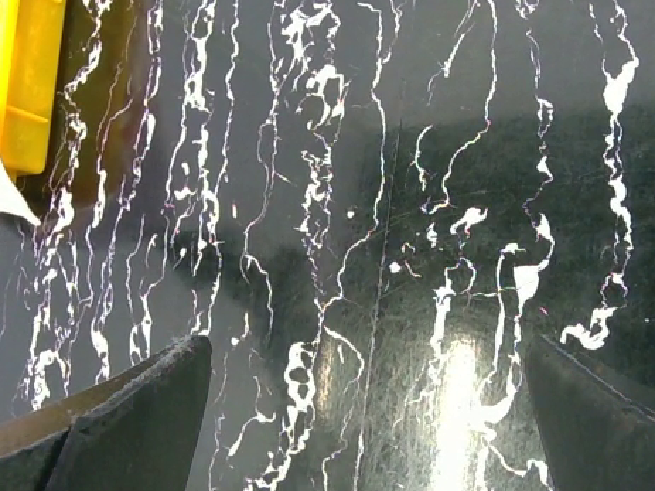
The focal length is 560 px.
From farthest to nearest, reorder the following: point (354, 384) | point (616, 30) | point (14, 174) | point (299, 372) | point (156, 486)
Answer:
point (14, 174), point (299, 372), point (354, 384), point (616, 30), point (156, 486)

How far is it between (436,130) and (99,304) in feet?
1.087

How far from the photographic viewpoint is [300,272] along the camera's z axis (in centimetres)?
37.5

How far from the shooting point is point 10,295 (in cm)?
58.1

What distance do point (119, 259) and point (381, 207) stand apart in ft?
0.842

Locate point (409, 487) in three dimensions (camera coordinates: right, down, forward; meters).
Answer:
(0.047, 0.138, 0.306)

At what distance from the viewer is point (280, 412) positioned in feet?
1.202

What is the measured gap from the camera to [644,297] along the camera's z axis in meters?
0.253

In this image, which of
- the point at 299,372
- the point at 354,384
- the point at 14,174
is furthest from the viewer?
the point at 14,174

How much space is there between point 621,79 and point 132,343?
0.398 meters

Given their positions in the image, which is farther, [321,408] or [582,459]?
[321,408]

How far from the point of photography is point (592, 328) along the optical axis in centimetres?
26.5

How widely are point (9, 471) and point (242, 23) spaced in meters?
0.426

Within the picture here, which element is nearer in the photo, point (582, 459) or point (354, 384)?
point (582, 459)

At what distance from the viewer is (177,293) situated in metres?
0.440

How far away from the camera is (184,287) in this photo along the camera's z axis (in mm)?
437

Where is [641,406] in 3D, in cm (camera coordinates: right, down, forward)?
(5.4, 2.7, 8.9)

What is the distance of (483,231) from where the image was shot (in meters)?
0.306

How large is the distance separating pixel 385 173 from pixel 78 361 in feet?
1.088

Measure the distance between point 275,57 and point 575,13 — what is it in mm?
212

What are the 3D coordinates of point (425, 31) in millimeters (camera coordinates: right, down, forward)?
(61, -133, 349)

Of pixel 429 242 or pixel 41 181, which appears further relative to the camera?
pixel 41 181

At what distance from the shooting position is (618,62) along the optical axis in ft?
0.913
